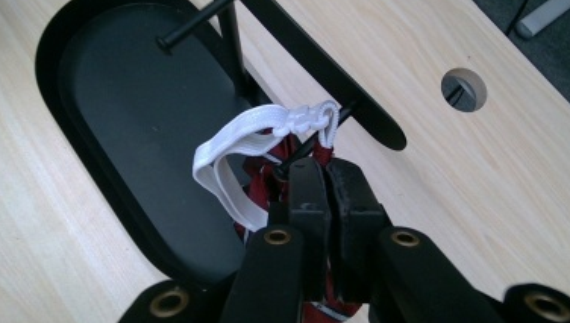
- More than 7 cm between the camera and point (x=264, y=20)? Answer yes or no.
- Yes.
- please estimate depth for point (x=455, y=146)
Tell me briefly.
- Somewhere near 32.1 cm.
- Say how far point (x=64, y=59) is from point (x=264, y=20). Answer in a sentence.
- That's roughly 26.7 cm.
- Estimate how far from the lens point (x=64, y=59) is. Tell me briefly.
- About 31.0 cm.
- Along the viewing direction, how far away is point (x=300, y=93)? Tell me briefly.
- About 32.2 cm.
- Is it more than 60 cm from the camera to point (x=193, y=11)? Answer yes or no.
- No.
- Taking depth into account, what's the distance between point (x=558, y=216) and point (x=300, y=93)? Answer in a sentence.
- My estimate is 27.6 cm.
